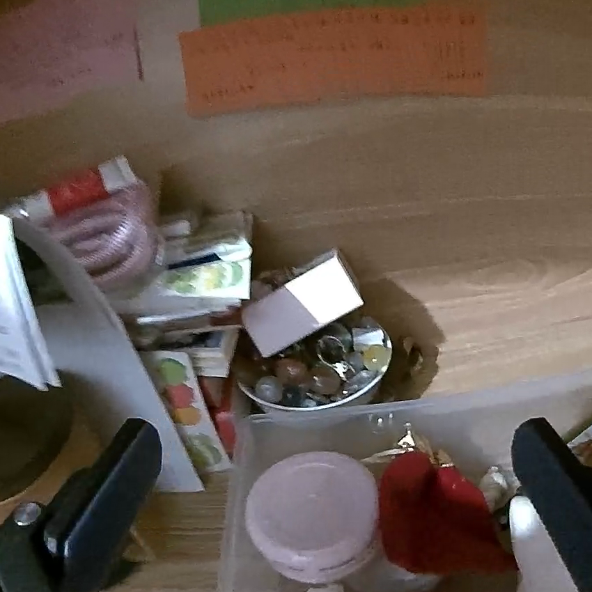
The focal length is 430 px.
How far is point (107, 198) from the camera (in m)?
0.22
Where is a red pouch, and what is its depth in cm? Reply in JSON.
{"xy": [436, 519], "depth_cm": 17.5}
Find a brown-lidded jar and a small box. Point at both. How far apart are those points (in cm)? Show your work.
Brown-lidded jar: at (4, 443), depth ≈ 14.8 cm
Small box: at (304, 304), depth ≈ 25.4 cm
Gap in the image plane ≈ 15.2 cm
Depth gap = 25.4 - 14.8 = 10.6 cm
Distance = √(gap in the image plane² + depth gap²) = √(15.2² + 10.6²) = 18.5 cm
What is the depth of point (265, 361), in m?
0.27
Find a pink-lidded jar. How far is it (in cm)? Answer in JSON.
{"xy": [314, 516], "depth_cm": 16.3}
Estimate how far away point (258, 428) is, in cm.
21.2
